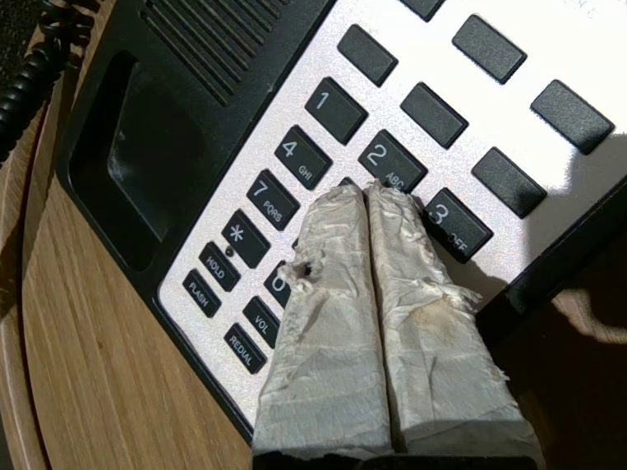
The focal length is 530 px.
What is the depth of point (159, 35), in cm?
15.8
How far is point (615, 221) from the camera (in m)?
0.101
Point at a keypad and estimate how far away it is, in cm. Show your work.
Pixel: (387, 161)
Edges: (369, 143), (414, 186)
Size in the image = sqrt((414 - 369)**2 + (186 - 143)**2) = 62 px
Real size ~ 1.5 cm
Depth = focal length * real size / size in the image = 530 * 1.5 / 62 = 12.8 cm
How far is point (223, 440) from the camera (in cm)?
20.6
